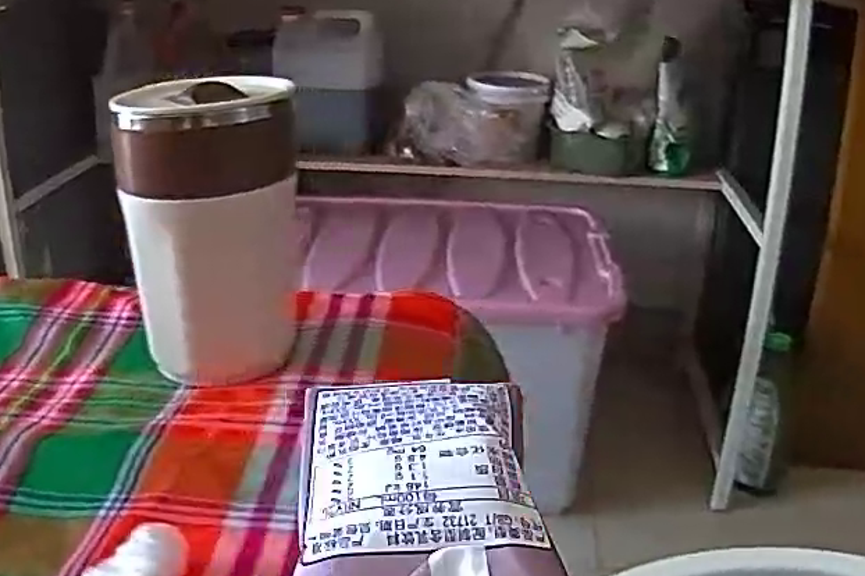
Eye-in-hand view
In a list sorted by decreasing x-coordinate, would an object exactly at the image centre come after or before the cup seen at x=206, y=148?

before

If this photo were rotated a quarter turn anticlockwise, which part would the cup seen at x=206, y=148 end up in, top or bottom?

bottom

